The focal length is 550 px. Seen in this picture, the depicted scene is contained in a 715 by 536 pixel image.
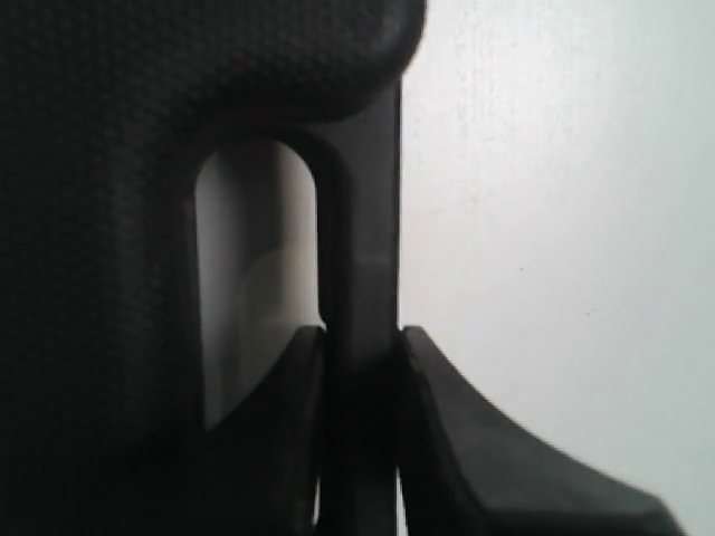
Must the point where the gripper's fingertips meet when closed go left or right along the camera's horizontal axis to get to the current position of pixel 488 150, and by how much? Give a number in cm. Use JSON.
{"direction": "right", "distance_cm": 3.5}

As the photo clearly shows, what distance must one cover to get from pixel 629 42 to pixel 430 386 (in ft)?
0.40

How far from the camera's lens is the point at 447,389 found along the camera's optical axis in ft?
0.29

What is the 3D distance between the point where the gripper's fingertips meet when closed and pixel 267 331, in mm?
32

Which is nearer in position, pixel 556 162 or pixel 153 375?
pixel 153 375

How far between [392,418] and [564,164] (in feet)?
0.30

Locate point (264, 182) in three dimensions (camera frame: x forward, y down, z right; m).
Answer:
(0.132, -0.015, -0.022)

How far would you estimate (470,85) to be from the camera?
145mm

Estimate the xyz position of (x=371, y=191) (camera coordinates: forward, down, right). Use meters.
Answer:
(0.097, -0.009, 0.003)

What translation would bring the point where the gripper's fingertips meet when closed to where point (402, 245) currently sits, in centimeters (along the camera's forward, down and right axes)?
(2.7, -3.1, 1.1)

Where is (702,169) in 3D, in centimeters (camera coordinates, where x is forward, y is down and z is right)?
(17.2, -2.3, 10.8)

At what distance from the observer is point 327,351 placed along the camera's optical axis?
0.348 feet

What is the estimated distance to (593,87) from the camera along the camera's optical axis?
15.6 cm

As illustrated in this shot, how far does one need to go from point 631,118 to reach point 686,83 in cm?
2.2

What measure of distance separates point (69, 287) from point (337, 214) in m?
0.05

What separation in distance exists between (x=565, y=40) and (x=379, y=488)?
0.12 m

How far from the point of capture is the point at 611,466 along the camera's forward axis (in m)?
0.18

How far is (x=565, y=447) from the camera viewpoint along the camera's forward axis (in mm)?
175

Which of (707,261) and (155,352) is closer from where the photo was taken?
(155,352)

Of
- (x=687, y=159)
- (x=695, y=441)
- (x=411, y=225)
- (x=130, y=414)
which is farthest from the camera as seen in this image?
(x=695, y=441)

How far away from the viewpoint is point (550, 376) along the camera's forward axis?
16.9 cm

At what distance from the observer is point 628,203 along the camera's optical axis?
0.546 feet

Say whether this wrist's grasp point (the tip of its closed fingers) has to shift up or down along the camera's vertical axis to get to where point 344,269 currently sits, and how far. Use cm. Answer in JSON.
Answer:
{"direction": "up", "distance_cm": 2.7}

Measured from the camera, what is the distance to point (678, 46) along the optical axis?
0.16 meters

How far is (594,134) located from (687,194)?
4.1cm

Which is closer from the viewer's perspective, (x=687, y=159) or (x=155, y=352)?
(x=155, y=352)

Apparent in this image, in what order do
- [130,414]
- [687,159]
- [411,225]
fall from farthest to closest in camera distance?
[687,159] → [411,225] → [130,414]
